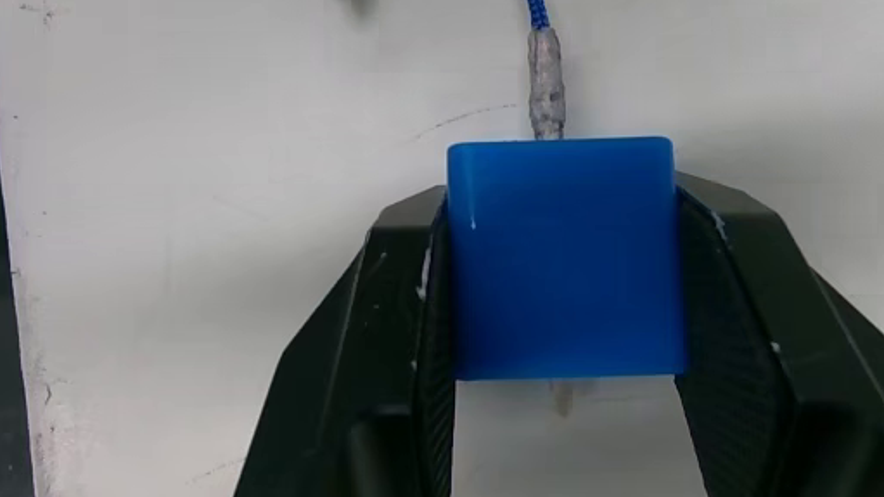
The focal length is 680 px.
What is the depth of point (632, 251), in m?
0.082
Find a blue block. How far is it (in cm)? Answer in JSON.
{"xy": [568, 253], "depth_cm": 8.2}
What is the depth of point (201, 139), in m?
0.110
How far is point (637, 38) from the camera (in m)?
0.115
